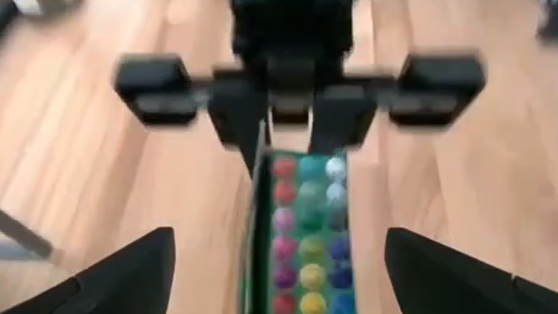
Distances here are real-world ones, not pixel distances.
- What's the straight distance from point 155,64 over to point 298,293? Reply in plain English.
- The straight-line distance between point 155,64 and point 298,293 is 140 mm.
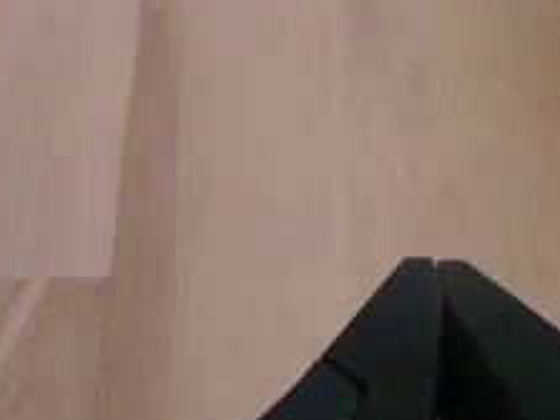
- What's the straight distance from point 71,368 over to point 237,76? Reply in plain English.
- The straight-line distance between point 71,368 and point 237,76 is 93 mm.
